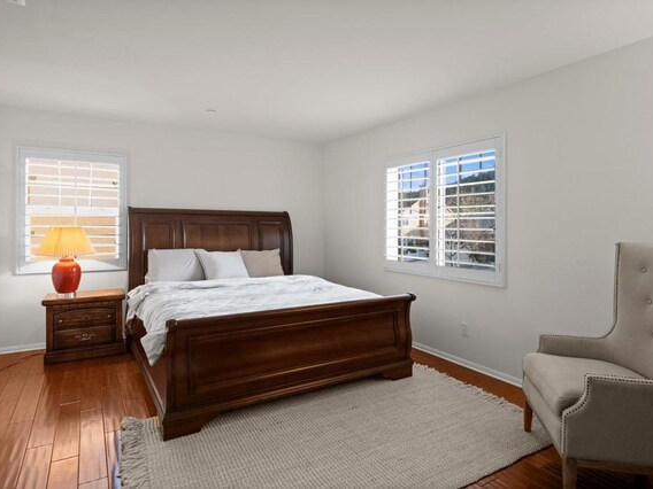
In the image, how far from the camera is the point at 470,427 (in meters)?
2.50

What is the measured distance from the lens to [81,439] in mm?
2429

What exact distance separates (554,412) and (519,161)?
2023 millimetres

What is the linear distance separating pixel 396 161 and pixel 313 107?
1.10 meters

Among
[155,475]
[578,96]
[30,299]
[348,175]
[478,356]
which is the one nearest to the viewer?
[155,475]

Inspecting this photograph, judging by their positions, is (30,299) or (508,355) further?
(30,299)

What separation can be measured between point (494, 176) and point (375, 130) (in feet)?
5.93

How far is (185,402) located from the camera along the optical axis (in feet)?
8.10

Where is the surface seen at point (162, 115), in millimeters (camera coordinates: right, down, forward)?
(-1730, -1369, 4264)

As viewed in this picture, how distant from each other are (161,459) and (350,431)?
3.54 ft

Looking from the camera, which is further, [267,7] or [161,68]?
[161,68]

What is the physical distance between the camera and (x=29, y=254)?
13.6ft

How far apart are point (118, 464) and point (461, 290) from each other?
2.91 metres

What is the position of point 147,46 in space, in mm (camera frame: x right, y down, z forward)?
(-1181, -1314, 2671)

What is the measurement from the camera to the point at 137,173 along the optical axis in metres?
4.60

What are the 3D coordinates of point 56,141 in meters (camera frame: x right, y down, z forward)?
(-2.80, -1.07, 4.23)

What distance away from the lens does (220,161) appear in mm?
5042

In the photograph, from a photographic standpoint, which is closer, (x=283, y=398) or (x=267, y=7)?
(x=267, y=7)

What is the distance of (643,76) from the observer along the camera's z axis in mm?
2451

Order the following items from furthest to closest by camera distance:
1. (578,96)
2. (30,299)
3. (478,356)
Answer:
(30,299) → (478,356) → (578,96)

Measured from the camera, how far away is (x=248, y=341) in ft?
8.90

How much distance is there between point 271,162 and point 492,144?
2.97 metres

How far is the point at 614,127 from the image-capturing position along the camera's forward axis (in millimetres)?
2587
